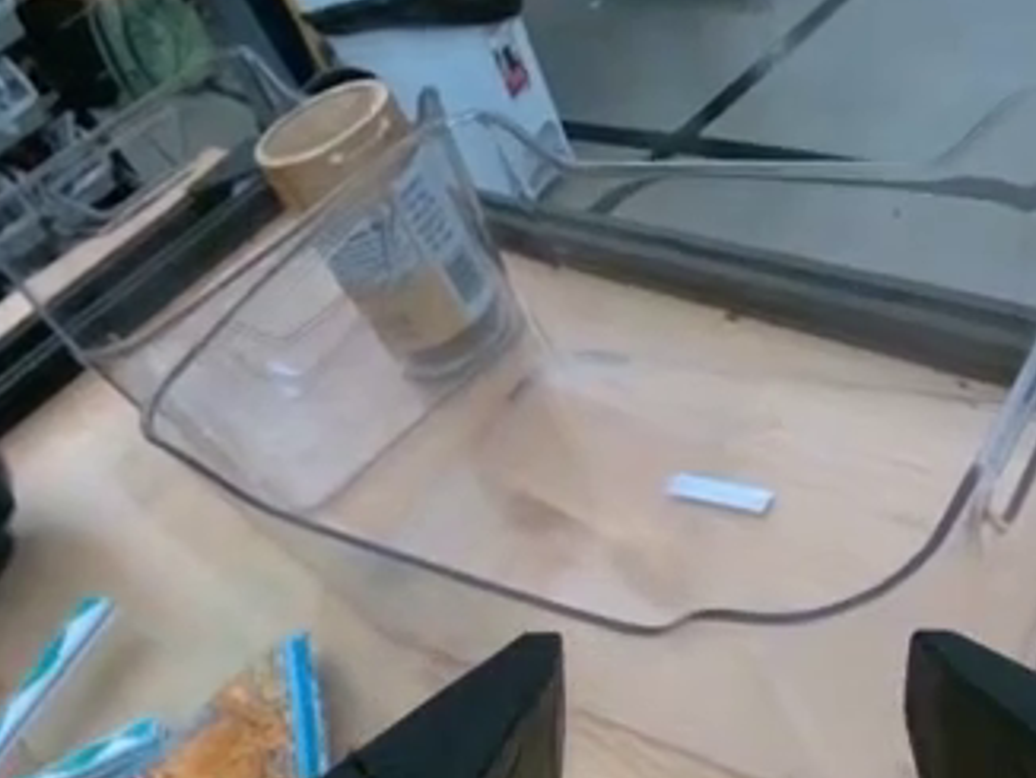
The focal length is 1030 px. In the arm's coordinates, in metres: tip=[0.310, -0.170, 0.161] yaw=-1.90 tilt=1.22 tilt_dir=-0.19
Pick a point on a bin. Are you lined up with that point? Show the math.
Bin: at (630, 395)
Going straight down, the gripper lands: below the picture
Error right in the picture ≈ -0.068 m
Error up in the picture ≈ 0.256 m
Picture right, in the arm's axes = (cos(yaw), sin(yaw)) = (cos(-1.90), sin(-1.90)) = (-0.323, -0.946)
Picture up, in the arm's axes = (-sin(yaw), cos(yaw)) = (0.946, -0.323)
Move = error right × picture right + error up × picture up = -0.068 × (-0.323, -0.946) + 0.256 × (0.946, -0.323) = (0.264, -0.018) m
Target = tip + move = (0.310, -0.170) + (0.264, -0.018) = (0.574, -0.188) m
Distance to move = √(0.264² + (-0.018)²) = 0.265 m
Lined up (within 0.02 m)? 0.265 ≥ 0.02, so no
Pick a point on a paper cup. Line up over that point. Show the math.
Paper cup: at (376, 220)
Going straight down, the gripper lands: below the picture
Error right in the picture ≈ -0.136 m
Error up in the picture ≈ 0.291 m
Picture right, in the arm's axes = (cos(yaw), sin(yaw)) = (cos(-1.90), sin(-1.90)) = (-0.323, -0.946)
Picture up, in the arm's axes = (-sin(yaw), cos(yaw)) = (0.946, -0.323)
Move = error right × picture right + error up × picture up = -0.136 × (-0.323, -0.946) + 0.291 × (0.946, -0.323) = (0.319, 0.035) m
Target = tip + move = (0.310, -0.170) + (0.319, 0.035) = (0.629, -0.135) m
Distance to move = √(0.319² + 0.035²) = 0.321 m
Lined up before the move (within 0.02 m)? 0.321 ≥ 0.02, so no
